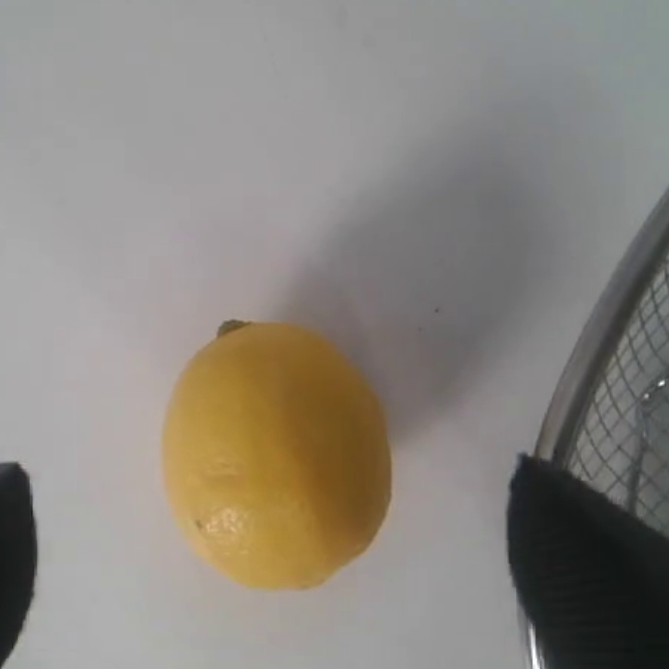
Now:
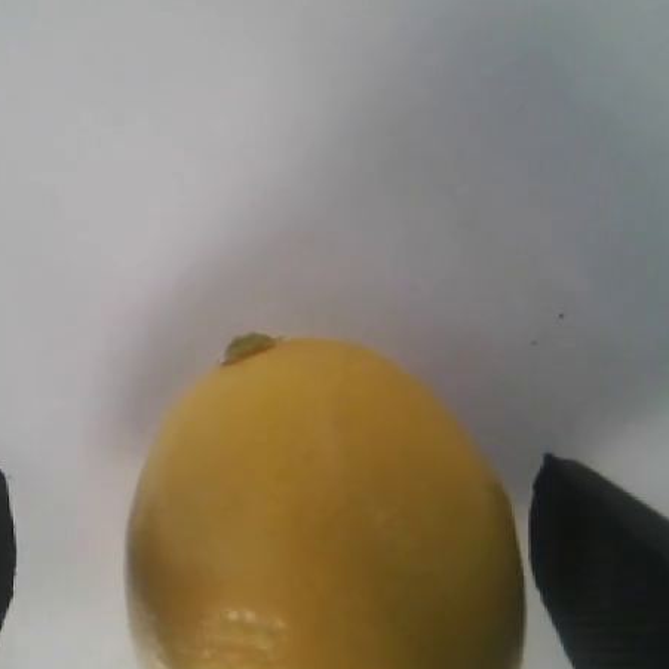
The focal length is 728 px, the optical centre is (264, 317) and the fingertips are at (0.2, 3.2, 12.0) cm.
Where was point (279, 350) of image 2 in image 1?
[248, 328]
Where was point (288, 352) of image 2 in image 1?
[253, 329]
